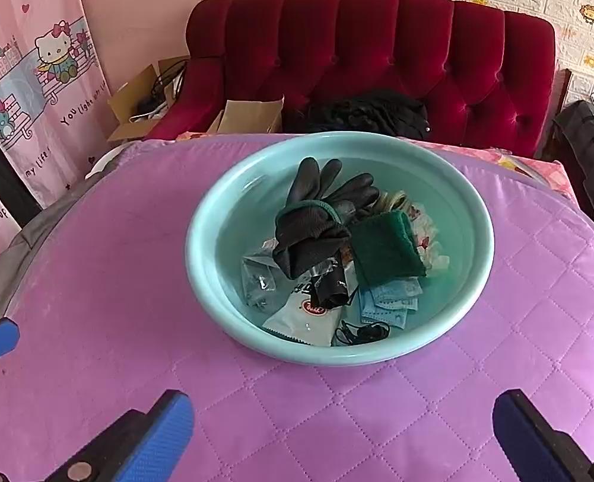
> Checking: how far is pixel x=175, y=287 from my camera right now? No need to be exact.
About 40 centimetres.
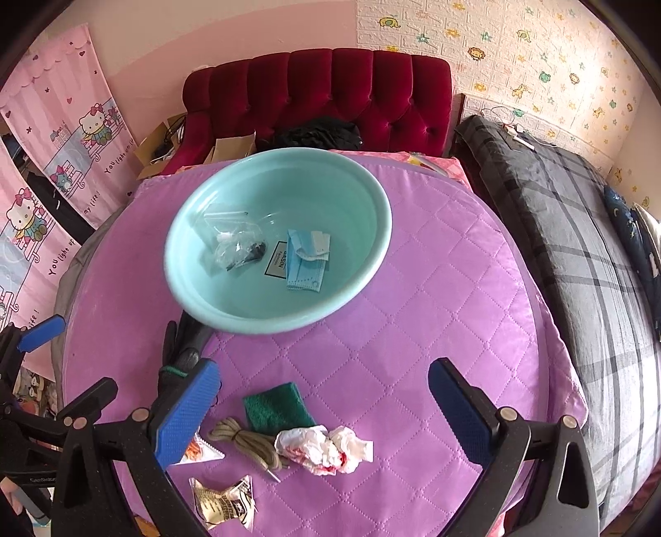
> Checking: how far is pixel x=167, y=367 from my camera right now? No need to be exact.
About 24 centimetres.
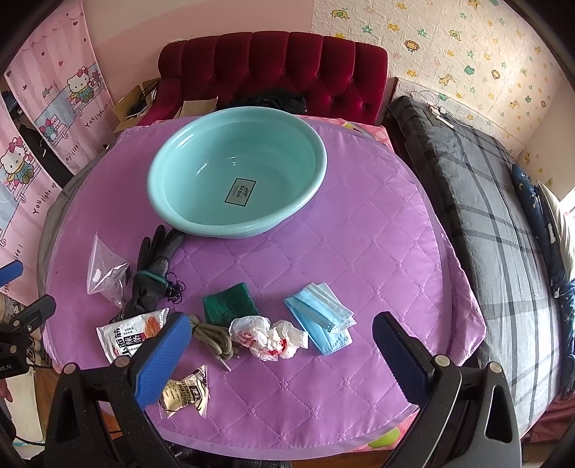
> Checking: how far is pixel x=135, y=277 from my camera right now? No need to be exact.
About 27 centimetres.
